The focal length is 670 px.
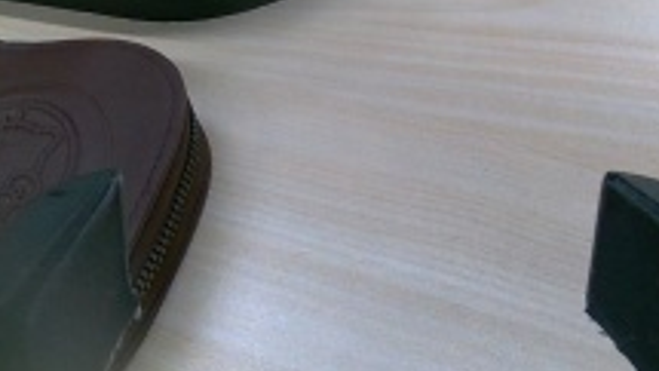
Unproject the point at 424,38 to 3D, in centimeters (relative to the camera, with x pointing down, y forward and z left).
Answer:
(-4.5, 20.6, -2.9)

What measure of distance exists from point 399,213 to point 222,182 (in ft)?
0.168

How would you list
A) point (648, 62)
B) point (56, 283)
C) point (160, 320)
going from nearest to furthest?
point (56, 283), point (160, 320), point (648, 62)

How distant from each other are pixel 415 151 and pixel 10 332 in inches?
5.26

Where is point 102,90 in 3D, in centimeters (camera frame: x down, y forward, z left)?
(-2.6, 18.0, 6.3)

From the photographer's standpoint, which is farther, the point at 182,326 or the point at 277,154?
the point at 277,154

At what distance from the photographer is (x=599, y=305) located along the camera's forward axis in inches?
3.88

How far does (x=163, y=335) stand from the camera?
0.166m

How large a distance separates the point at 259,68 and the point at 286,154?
3.6 centimetres

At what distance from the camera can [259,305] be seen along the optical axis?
167 millimetres

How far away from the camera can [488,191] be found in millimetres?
174

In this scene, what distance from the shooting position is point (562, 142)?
0.586 feet

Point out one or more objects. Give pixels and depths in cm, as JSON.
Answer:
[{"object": "brown leather zip pouch", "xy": [1, 188], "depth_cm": 16.5}]

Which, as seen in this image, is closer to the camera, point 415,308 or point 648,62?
point 415,308

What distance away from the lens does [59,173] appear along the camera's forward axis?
0.542ft

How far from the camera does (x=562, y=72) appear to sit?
19.1cm

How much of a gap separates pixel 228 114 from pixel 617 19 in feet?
0.390

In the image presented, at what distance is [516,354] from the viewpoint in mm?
151
